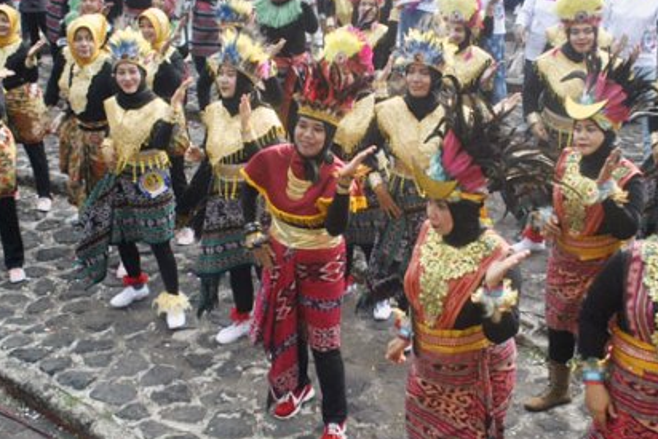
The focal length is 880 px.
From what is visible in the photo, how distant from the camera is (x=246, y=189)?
5.32m

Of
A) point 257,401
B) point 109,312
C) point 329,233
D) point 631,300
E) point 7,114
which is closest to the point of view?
point 631,300

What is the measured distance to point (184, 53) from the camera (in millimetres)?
11218

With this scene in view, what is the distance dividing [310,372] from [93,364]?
59.9 inches

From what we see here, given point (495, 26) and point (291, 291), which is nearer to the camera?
point (291, 291)

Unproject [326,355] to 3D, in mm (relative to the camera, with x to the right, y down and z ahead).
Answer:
(-14, 764, 4964)

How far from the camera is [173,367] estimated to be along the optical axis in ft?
19.9

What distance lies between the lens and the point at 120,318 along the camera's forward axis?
672 cm

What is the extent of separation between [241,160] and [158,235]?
97cm

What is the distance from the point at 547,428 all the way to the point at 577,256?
43.2 inches

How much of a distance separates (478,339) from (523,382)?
2109mm

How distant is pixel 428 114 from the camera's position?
18.6 ft

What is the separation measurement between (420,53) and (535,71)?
69.6 inches

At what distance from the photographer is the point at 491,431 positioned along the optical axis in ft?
12.9

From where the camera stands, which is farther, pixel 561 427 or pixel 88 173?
pixel 88 173

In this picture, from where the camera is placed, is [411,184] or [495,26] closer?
[411,184]

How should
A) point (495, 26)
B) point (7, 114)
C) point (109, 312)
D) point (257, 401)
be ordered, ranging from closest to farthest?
point (257, 401), point (109, 312), point (7, 114), point (495, 26)

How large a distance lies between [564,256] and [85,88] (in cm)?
404

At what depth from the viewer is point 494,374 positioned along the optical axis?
3.90 metres

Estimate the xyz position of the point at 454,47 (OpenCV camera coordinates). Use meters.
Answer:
(1.03, -1.41, 7.21)

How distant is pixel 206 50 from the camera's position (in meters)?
11.2

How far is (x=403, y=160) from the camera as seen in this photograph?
5.72 meters

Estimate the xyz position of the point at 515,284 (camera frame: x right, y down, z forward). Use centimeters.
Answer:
(77, 27, 367)
